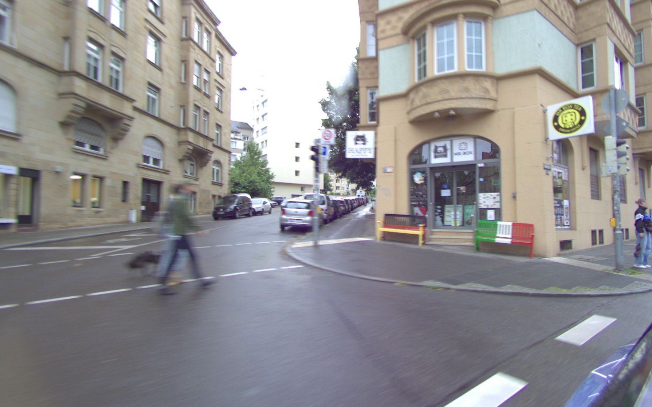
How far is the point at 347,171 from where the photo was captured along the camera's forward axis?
32.4m

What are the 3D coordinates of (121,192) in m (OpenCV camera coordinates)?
(-12.28, -0.62, 20.73)

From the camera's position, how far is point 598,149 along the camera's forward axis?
13.9 m

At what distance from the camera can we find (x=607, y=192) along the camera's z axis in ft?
46.5

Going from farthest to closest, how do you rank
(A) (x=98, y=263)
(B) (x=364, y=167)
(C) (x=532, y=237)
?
(B) (x=364, y=167) > (C) (x=532, y=237) > (A) (x=98, y=263)

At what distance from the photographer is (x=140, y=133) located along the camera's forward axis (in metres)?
21.9

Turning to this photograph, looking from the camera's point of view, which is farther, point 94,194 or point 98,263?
point 94,194

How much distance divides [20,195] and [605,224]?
25.1 m

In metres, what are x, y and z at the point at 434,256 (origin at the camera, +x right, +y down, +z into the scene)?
(2.76, 1.30, 8.80)

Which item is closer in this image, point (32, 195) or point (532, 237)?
point (532, 237)

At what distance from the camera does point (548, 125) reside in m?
10.4

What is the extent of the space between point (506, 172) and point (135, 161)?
67.1 feet

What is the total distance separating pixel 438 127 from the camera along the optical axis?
11727 millimetres

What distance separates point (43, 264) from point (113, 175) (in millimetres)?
13587

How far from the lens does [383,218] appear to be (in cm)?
1245

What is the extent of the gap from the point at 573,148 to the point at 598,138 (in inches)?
104

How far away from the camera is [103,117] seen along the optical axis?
18900 millimetres

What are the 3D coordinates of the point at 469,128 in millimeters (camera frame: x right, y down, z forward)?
(4677, -2343, 11239)

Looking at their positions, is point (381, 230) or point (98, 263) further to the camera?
point (381, 230)

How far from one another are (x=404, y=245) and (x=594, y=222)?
313 inches

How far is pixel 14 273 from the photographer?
6921 mm

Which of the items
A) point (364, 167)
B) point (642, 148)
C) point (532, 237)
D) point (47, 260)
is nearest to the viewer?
point (47, 260)

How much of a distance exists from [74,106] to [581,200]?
21787 mm
